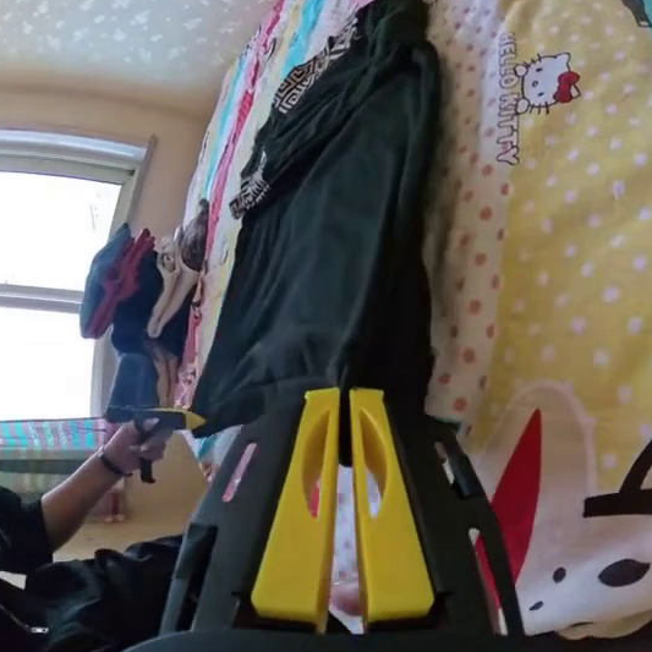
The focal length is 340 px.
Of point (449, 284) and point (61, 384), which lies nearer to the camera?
point (449, 284)
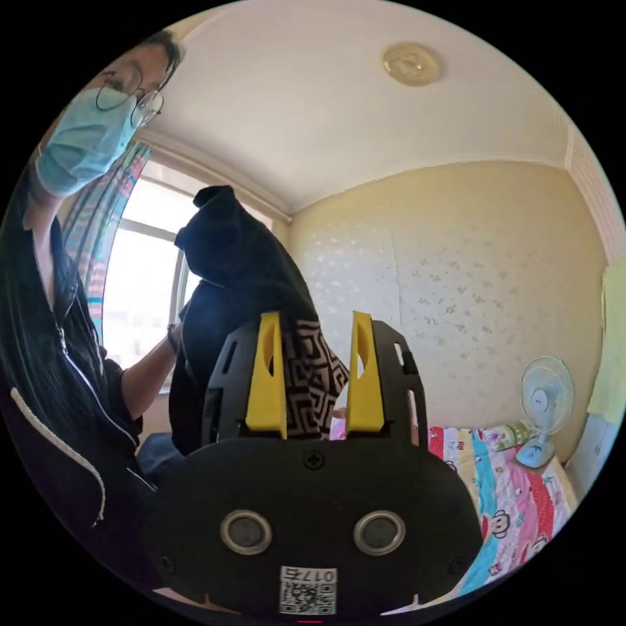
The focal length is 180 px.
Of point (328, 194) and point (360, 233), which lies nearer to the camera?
point (360, 233)
